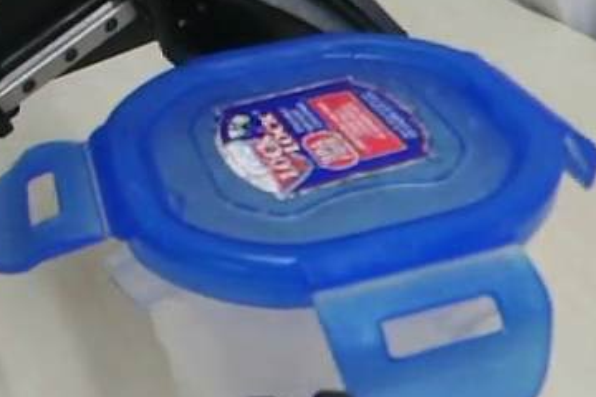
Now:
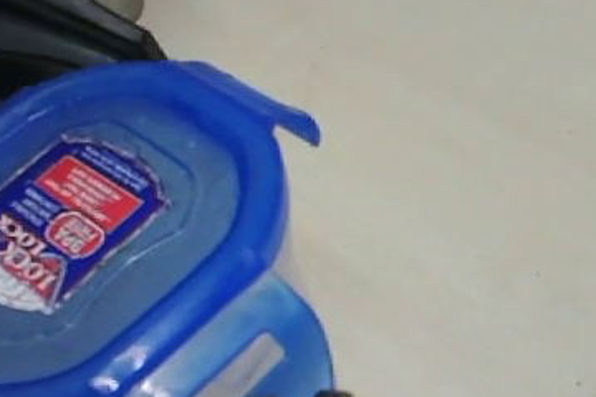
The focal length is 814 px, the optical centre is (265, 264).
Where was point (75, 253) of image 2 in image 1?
[324, 164]
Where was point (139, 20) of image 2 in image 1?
hidden
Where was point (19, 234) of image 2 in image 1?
[278, 132]
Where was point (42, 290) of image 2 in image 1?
[281, 179]
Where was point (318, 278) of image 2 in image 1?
hidden
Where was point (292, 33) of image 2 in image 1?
hidden
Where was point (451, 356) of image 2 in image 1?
out of view
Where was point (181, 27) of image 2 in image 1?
hidden
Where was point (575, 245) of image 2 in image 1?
out of view
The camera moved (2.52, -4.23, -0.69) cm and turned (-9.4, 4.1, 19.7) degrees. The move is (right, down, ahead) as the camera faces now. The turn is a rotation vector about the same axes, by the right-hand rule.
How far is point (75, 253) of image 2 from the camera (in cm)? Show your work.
Same point in image 1: (324, 164)
Lens distortion: small
Corrected for the turn = (324, 164) rotated by (9.4, -4.1, -19.7) degrees = (206, 23)
Parallax in y = 23 - 253 = -230 px
Pixels from centre = 23 - 264 = -241 px
Depth = (focal length · move down - pixels from centre · move ahead) / parallax = (814 · (-4.23) - (-241) · (-0.69)) / (-230) = (-3443.22 - 166.29) / (-230) = -3609.51 / (-230) = 15.7 cm
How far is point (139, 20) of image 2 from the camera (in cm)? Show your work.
Same point in image 1: hidden, so can't triangulate
Estimated depth ≈ 52.2 cm
